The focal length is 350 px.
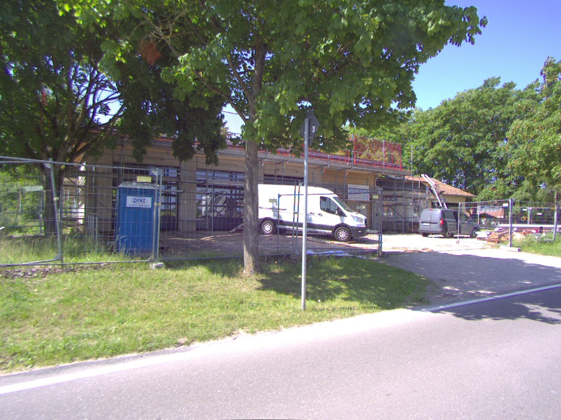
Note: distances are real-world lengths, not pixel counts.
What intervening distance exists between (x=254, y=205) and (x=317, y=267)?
2.13 meters

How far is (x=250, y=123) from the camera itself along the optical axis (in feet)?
17.0

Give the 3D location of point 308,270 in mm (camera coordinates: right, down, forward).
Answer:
(599, 1274, 7549)

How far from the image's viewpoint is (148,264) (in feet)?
22.2

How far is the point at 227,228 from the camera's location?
2126 centimetres

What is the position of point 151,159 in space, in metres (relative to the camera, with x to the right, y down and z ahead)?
(-7.03, -2.63, 18.51)

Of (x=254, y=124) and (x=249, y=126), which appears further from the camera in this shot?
(x=249, y=126)

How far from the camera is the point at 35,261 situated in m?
6.13

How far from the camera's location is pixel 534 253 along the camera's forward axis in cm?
1294

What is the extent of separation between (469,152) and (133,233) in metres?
48.3

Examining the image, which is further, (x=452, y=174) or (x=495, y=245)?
(x=452, y=174)

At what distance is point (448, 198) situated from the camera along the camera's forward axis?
113 ft

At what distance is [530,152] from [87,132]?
18.8 meters

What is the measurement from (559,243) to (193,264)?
16.0 m

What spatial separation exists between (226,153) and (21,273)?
45.8ft

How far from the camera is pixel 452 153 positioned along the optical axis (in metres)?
40.2

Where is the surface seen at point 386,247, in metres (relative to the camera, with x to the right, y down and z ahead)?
(3.77, 1.30, 12.53)

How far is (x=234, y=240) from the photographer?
15.0 m

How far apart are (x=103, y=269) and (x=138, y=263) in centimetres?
74

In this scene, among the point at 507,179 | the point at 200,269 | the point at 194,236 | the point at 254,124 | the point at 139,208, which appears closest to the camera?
the point at 254,124

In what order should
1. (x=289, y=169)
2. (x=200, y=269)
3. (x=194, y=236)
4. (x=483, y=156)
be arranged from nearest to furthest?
1. (x=200, y=269)
2. (x=194, y=236)
3. (x=289, y=169)
4. (x=483, y=156)

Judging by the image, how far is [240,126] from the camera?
20.0ft

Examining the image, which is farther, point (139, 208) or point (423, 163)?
point (423, 163)
